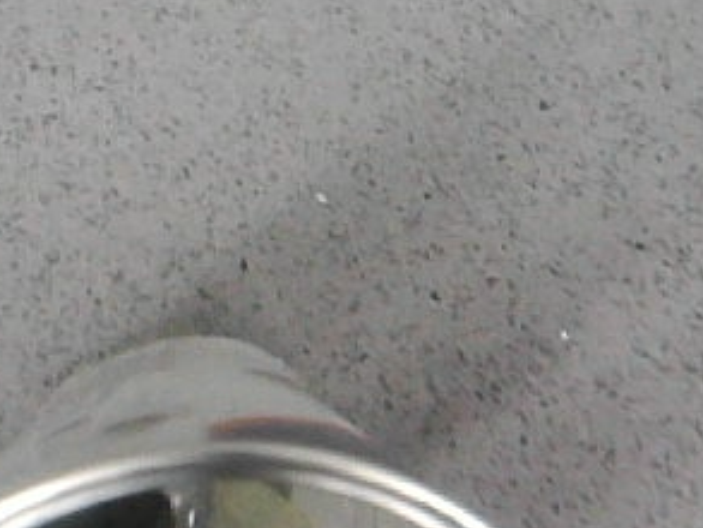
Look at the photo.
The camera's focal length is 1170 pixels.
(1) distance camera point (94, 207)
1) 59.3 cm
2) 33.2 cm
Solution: 2) 33.2 cm
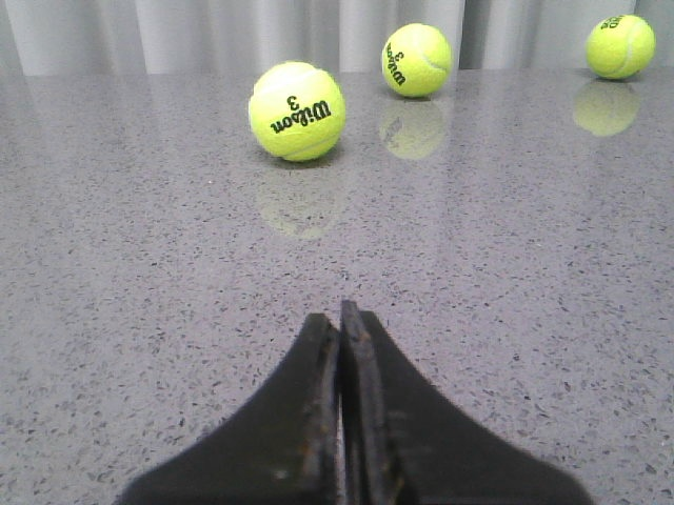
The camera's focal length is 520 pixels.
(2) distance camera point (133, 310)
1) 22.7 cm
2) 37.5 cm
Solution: 1) 22.7 cm
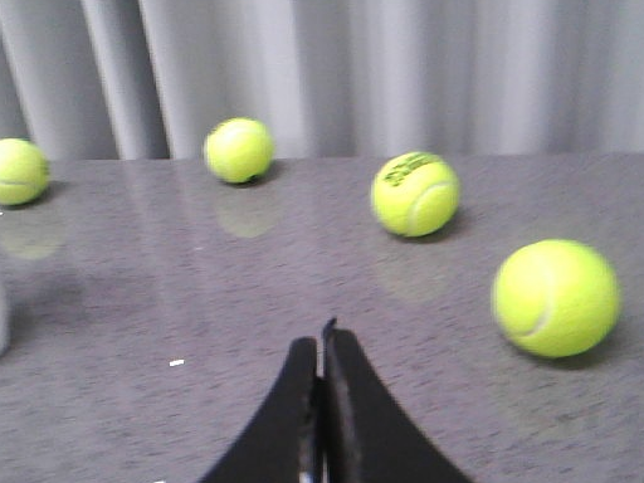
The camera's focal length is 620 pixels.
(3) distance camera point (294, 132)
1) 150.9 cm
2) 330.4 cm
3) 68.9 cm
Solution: 3) 68.9 cm
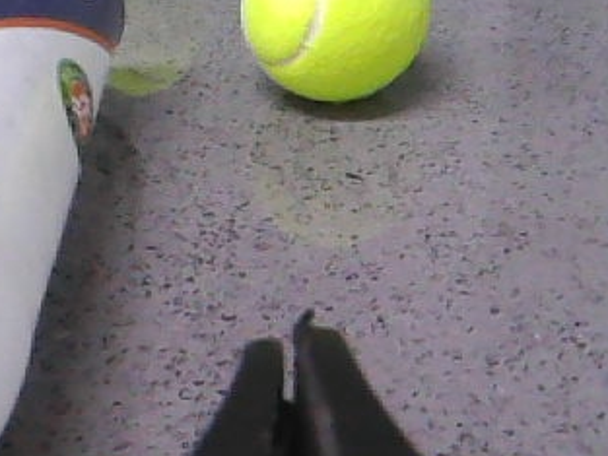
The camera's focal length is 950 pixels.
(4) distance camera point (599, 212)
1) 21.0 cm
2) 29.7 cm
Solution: 2) 29.7 cm
